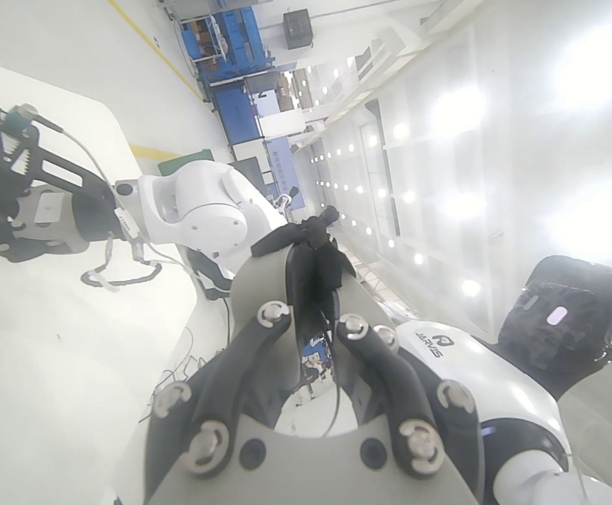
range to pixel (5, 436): 31.7 cm
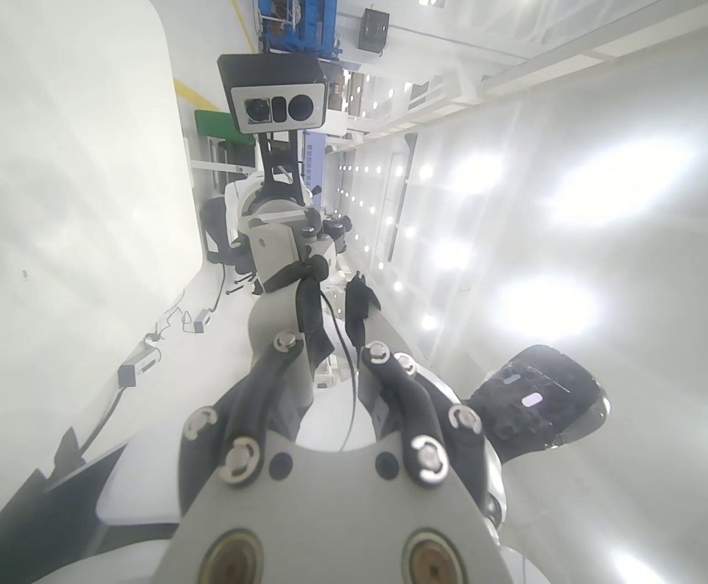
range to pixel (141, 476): 37.7 cm
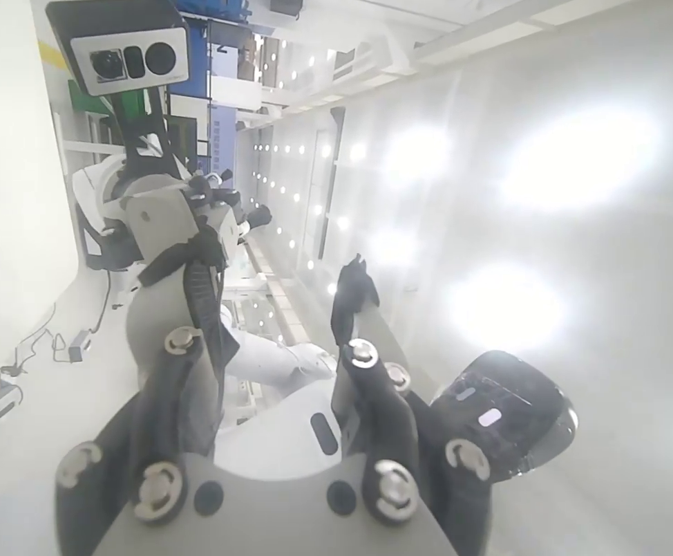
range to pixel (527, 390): 55.6 cm
